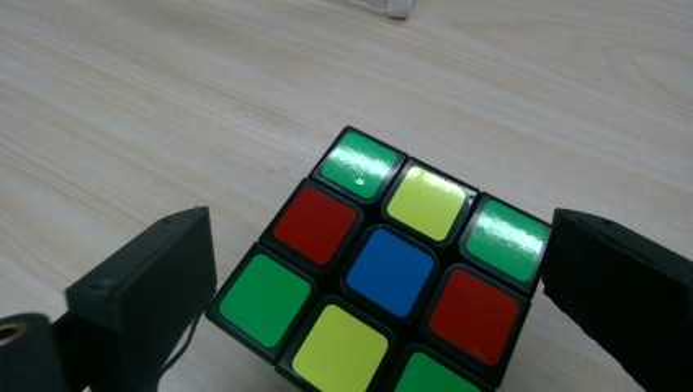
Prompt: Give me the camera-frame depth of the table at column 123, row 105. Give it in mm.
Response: approximately 170 mm

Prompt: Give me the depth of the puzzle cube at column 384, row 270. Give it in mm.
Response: approximately 77 mm

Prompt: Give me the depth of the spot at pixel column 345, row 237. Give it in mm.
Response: approximately 81 mm

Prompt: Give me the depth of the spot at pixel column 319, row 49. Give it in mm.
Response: approximately 182 mm

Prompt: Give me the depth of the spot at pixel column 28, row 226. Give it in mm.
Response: approximately 144 mm

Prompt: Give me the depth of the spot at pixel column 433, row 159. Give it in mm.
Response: approximately 153 mm

